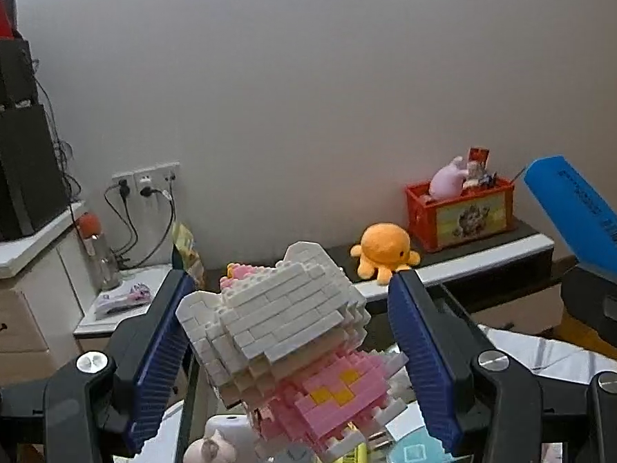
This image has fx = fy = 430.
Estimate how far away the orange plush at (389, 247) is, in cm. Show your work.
Real size ≈ 17.6 cm
Opposite edges: (356, 269), (409, 235)
Size in the image = √((409 - 356)² + (269 - 235)²) = 63 px
Depth = focal length · real size / size in the image = 430 · 17.6 / 63 = 120.1 cm
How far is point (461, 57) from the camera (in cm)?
134.3
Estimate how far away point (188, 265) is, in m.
1.24
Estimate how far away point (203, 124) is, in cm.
133.4
